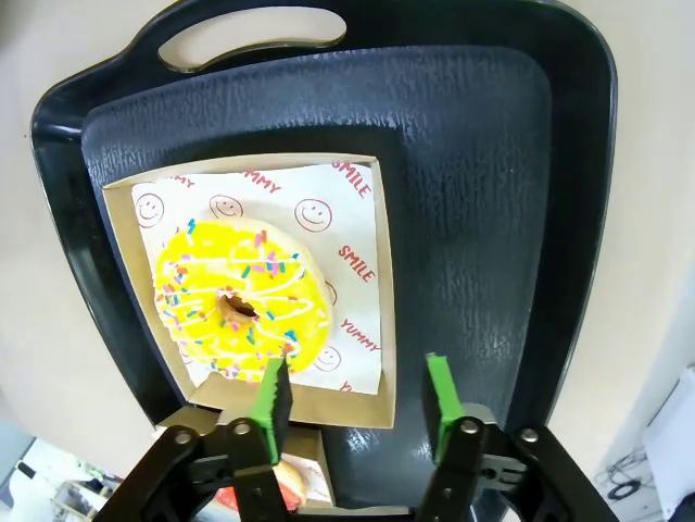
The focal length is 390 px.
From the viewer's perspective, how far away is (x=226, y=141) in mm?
175

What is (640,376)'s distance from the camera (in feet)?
0.665

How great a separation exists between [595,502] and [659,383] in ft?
5.760

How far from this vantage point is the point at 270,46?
146 millimetres

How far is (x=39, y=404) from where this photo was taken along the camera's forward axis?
1.366ft

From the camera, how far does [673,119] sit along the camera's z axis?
5.01 inches

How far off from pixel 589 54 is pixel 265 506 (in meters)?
0.171

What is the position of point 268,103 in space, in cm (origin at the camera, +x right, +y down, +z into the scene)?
(-3.6, -7.4, 16.2)

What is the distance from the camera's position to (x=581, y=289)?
0.154m

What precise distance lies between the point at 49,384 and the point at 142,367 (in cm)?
24.6

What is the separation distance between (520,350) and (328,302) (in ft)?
0.374

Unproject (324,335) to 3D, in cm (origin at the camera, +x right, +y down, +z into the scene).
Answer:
(-1.1, 3.0, 18.0)

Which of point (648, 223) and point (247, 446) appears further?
point (648, 223)

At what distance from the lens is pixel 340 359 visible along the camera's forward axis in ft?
0.662

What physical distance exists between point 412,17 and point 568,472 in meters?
0.153

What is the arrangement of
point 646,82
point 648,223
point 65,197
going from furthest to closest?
point 65,197
point 648,223
point 646,82

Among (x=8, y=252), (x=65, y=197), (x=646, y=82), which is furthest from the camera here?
(x=8, y=252)

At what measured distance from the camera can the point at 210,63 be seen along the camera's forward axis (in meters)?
0.152

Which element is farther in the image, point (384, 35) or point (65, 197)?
point (65, 197)

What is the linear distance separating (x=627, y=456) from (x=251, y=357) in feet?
7.141

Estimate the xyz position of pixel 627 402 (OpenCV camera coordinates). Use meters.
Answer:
(0.194, 0.093, 0.216)

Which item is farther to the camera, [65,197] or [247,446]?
[65,197]

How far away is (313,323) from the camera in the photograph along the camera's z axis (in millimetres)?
175
